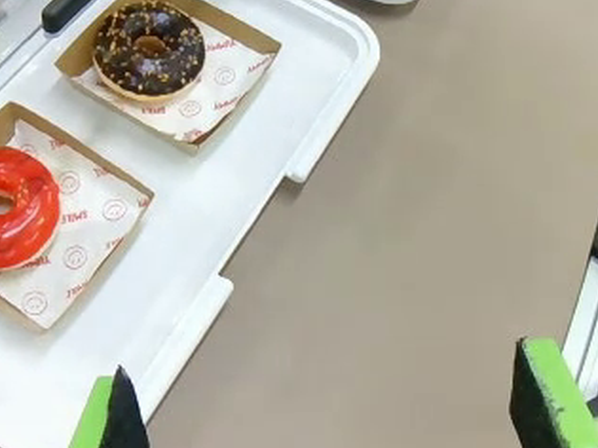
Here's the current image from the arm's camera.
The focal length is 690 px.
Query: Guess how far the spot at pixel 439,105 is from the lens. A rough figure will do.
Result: 0.61 m.
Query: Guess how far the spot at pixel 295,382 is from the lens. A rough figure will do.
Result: 0.47 m.
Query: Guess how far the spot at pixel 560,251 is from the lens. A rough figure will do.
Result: 0.57 m.
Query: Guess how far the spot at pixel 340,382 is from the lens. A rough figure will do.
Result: 0.48 m.
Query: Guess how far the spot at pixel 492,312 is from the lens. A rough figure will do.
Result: 0.53 m.
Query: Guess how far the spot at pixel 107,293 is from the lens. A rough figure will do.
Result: 0.47 m.
